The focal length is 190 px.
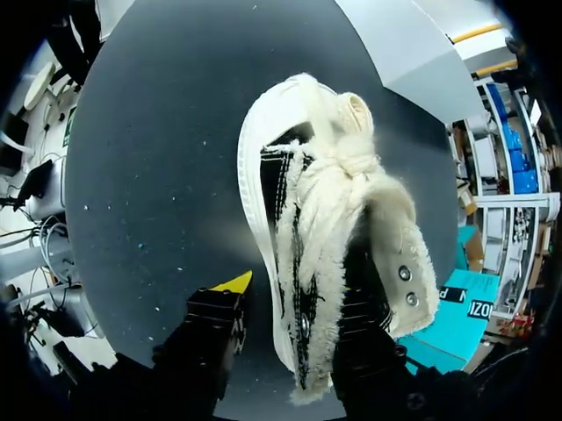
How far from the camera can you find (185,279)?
11.8cm

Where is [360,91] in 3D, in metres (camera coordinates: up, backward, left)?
(0.145, -0.182, -0.098)

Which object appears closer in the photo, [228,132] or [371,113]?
[228,132]

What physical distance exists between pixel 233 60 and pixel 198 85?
43mm

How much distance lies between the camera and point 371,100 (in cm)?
18.9

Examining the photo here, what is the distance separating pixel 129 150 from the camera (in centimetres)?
10.2

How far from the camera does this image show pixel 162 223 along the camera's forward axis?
11.3cm

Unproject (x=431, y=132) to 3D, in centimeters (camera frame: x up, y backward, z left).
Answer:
(15.3, -25.6, -29.8)

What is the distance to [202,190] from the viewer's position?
0.406 ft

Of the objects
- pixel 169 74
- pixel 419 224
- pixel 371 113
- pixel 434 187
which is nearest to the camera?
pixel 169 74

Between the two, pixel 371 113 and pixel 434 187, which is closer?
pixel 371 113

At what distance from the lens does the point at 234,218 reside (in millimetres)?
132

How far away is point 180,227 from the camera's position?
11.8 centimetres

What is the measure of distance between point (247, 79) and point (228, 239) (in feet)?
0.452

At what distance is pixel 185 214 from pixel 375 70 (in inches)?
12.36

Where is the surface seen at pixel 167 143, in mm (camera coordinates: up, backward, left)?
(49, -114, 86)

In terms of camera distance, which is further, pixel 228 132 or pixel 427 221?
pixel 427 221

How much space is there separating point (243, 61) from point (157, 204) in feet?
0.485

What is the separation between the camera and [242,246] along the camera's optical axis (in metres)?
0.134

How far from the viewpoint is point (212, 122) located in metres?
0.126

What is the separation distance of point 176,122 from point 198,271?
115 millimetres

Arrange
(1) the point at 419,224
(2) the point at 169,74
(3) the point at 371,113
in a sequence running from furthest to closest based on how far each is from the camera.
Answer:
(1) the point at 419,224, (3) the point at 371,113, (2) the point at 169,74
